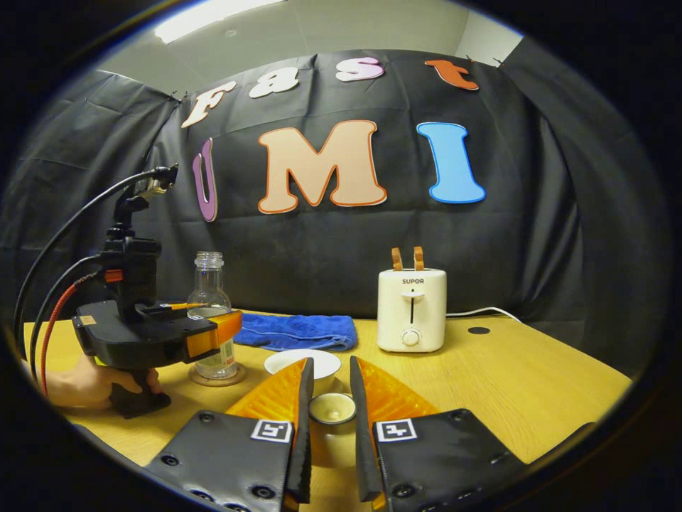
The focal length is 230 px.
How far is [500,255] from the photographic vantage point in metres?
0.512

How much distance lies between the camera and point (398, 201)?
578 millimetres

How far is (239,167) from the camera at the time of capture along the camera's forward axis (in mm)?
663

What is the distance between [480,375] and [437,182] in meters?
0.529

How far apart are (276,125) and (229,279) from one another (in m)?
0.628

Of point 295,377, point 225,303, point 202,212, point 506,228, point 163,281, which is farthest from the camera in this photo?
point 163,281

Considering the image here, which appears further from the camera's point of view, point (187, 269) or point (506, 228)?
point (187, 269)

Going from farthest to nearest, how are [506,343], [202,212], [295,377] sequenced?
[202,212], [506,343], [295,377]

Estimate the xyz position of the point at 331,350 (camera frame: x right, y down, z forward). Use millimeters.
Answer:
(-17, 206, 403)

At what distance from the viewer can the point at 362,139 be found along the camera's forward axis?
58.1cm

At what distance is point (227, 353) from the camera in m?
0.263

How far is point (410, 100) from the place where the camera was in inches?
21.77

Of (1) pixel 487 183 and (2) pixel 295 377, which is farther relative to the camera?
(1) pixel 487 183

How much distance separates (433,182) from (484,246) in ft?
0.783

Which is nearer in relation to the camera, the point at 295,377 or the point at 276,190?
the point at 295,377

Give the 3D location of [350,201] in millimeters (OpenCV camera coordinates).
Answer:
(27, -167, 599)

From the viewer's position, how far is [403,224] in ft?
1.904

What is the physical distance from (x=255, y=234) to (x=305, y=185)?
0.229 meters

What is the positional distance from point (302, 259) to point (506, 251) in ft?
1.934

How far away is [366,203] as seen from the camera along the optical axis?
59.3 centimetres

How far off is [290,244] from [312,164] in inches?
10.82

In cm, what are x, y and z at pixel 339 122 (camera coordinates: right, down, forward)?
(0.0, -47.3, 59.5)

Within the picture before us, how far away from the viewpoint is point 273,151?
622mm
